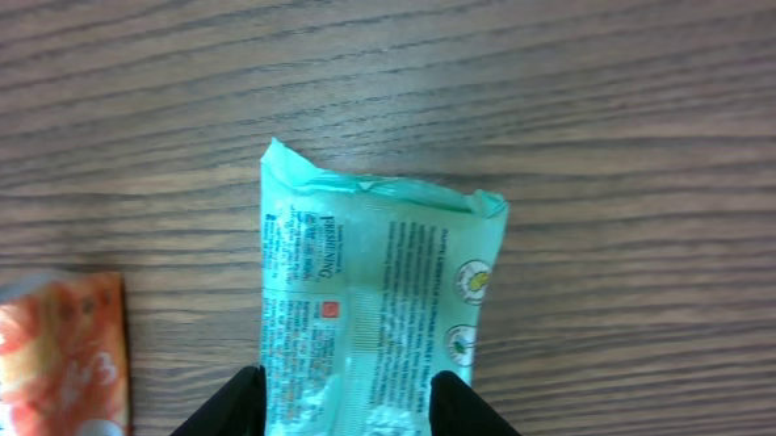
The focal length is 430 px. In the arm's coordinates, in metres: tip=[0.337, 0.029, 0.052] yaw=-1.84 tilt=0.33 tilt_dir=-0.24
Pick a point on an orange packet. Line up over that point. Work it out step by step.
Orange packet: pixel (30, 339)
Spot straight below the gripper: (353, 341)
Error right in the image ≈ -0.086 m
Error up in the image ≈ 0.004 m
Image right, in the arm's axes = (cos(yaw), sin(yaw)) = (cos(-1.84), sin(-1.84)) = (-0.266, -0.964)
Image up, in the arm's axes = (-sin(yaw), cos(yaw)) = (0.964, -0.266)
Move = error right × image right + error up × image up = -0.086 × (-0.266, -0.964) + 0.004 × (0.964, -0.266) = (0.027, 0.082) m
New position = tip + move = (0.337, 0.029) + (0.027, 0.082) = (0.364, 0.111) m
Distance to move = √(0.027² + 0.082²) = 0.086 m
Already lined up (within 0.02 m)? 0.086 ≥ 0.02, so no
